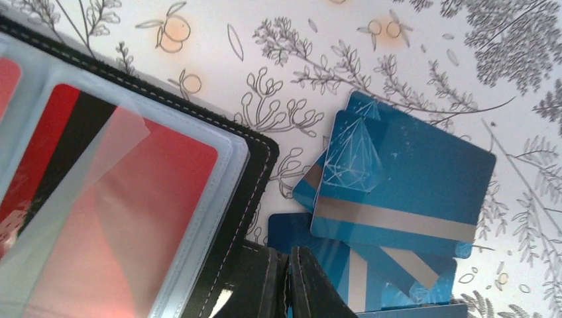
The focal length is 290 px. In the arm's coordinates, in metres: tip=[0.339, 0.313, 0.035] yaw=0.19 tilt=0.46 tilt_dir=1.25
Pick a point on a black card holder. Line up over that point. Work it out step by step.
Black card holder: pixel (225, 250)
Going straight down, the gripper lands at: (275, 241)
Offset right in the image: about -0.020 m
Offset up in the image: about 0.000 m
Image right, in the arm's axes = (cos(yaw), sin(yaw)) = (cos(0.19), sin(0.19)) = (0.982, 0.189)
Image up, in the arm's axes = (-sin(yaw), cos(yaw)) = (-0.189, 0.982)
Move = offset right * image right + offset up * image up = -0.020 * (0.982, 0.189) + 0.000 * (-0.189, 0.982) = (-0.020, -0.004) m
Target = tip + move = (0.339, 0.313) + (-0.020, -0.004) = (0.319, 0.309) m
Distance to move = sqrt((-0.020)^2 + (-0.004)^2) = 0.02040 m
Lined up already (within 0.02 m)? 0.02040 >= 0.02, so no
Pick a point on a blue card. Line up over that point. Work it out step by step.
Blue card: pixel (414, 213)
Going straight down, the gripper lands at: (275, 241)
Offset right in the image: about 0.065 m
Offset up in the image: about 0.008 m
Image right, in the arm's axes = (cos(yaw), sin(yaw)) = (cos(0.19), sin(0.19)) = (0.982, 0.189)
Image up, in the arm's axes = (-sin(yaw), cos(yaw)) = (-0.189, 0.982)
Move = offset right * image right + offset up * image up = 0.065 * (0.982, 0.189) + 0.008 * (-0.189, 0.982) = (0.062, 0.020) m
Target = tip + move = (0.339, 0.313) + (0.062, 0.020) = (0.401, 0.333) m
Distance to move = sqrt(0.062^2 + 0.020^2) = 0.065 m
Lined up already (within 0.02 m)? 0.065 >= 0.02, so no
